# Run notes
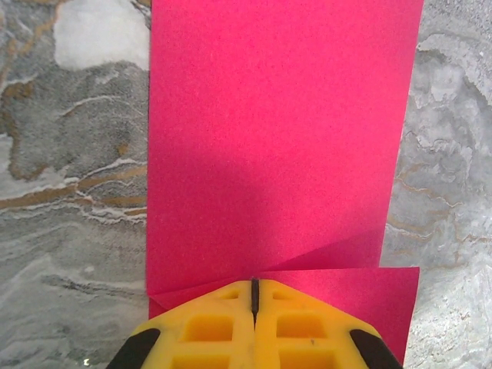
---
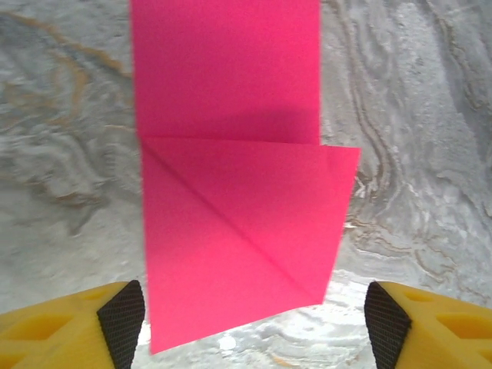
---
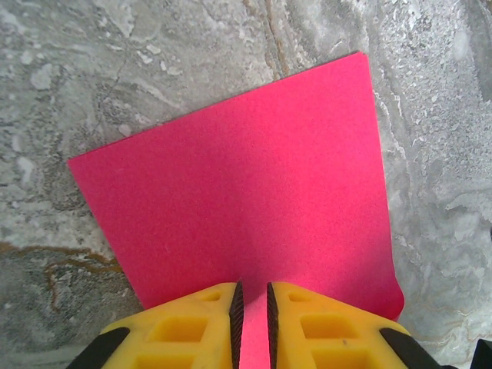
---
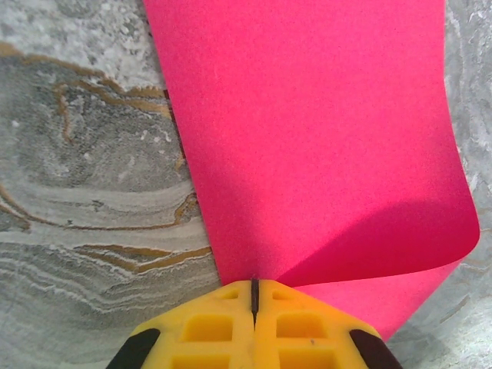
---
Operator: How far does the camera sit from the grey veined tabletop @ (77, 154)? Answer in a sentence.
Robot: From the look of it, the grey veined tabletop @ (77, 154) is 6.4 centimeters from the camera.
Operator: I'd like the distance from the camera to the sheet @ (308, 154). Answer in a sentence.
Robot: The sheet @ (308, 154) is at a depth of 8.9 centimeters.
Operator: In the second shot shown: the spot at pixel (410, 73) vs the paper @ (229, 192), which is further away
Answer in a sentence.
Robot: In terms of distance to the camera, between the spot at pixel (410, 73) and the paper @ (229, 192) the larger belongs to the spot at pixel (410, 73).
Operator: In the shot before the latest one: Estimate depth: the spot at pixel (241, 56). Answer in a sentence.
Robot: Along the camera's viewing axis, the spot at pixel (241, 56) is 8.0 centimeters out.
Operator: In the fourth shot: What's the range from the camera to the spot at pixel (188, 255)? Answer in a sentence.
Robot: The range from the camera to the spot at pixel (188, 255) is 8.1 centimeters.
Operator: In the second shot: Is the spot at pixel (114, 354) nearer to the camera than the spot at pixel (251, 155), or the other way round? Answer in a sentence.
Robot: In the comparison between the spot at pixel (251, 155) and the spot at pixel (114, 354), the closer to the camera is the spot at pixel (114, 354).
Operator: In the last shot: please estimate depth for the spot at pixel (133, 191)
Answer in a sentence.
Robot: From where the picture was taken, the spot at pixel (133, 191) is about 7.1 centimeters away.
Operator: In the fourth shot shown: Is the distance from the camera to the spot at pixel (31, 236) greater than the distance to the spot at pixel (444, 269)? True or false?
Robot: False
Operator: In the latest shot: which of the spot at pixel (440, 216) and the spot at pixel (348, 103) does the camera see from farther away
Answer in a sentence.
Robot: Checking the spot at pixel (440, 216) against the spot at pixel (348, 103), the farther from the camera turns out to be the spot at pixel (440, 216).
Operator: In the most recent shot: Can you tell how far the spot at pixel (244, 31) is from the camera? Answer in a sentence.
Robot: From the look of it, the spot at pixel (244, 31) is 7.1 centimeters from the camera.
